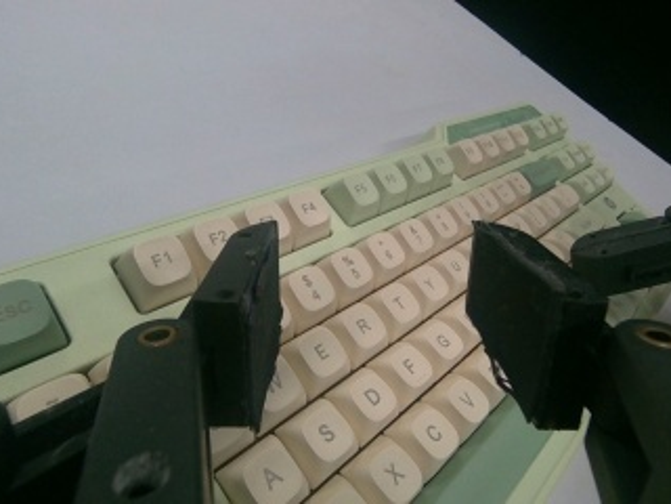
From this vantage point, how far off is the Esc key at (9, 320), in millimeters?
102mm.
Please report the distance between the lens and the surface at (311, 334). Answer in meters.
0.138m.
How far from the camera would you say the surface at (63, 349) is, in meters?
0.111m.
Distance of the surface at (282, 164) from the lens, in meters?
0.236m.
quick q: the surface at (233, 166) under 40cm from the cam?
Yes.
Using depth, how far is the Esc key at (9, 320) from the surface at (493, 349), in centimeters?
10.8cm.
